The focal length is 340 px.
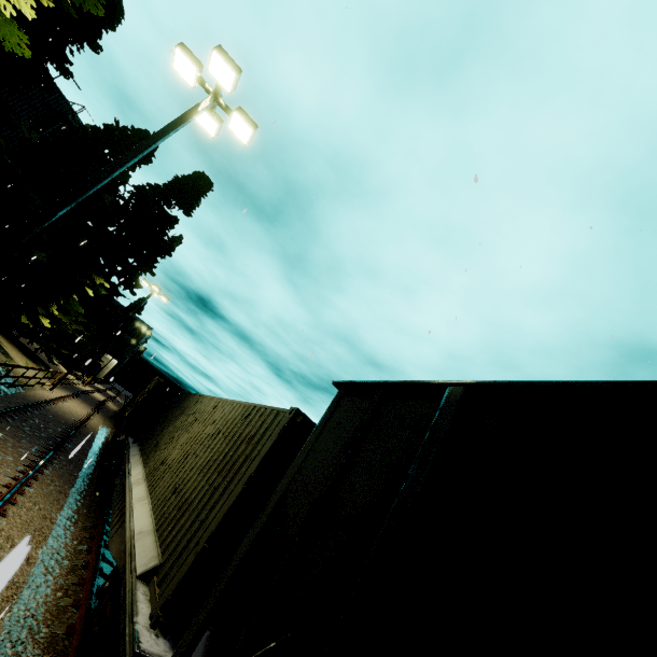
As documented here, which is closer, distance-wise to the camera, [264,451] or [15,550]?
[15,550]

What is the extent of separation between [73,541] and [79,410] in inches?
772

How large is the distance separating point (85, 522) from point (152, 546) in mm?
5590

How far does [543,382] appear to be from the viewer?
5.87 feet

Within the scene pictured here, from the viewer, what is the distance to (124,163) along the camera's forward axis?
7.48 meters

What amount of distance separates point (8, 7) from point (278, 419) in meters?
8.37

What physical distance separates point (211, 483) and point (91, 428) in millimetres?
20350

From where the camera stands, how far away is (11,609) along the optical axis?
4.89 m

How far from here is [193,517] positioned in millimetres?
4663

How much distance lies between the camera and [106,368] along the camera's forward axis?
65630 millimetres

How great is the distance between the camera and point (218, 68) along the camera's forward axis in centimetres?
801

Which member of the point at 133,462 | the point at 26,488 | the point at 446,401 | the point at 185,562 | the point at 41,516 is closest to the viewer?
the point at 446,401

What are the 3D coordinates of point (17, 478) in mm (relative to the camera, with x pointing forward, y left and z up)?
(8267, 7495, -3620)

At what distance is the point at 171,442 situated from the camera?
890cm

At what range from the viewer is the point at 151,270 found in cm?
3354

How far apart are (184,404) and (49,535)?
15.6ft

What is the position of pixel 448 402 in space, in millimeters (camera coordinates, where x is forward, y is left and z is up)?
(2201, -767, -470)

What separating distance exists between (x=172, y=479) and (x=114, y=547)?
4.39 feet

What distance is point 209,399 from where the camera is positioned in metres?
9.21

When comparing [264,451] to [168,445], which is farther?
[168,445]

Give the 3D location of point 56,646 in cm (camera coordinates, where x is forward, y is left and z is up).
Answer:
(465, 370, -433)

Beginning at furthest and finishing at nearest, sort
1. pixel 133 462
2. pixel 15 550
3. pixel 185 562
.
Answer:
pixel 133 462 → pixel 185 562 → pixel 15 550

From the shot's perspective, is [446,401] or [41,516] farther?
[41,516]
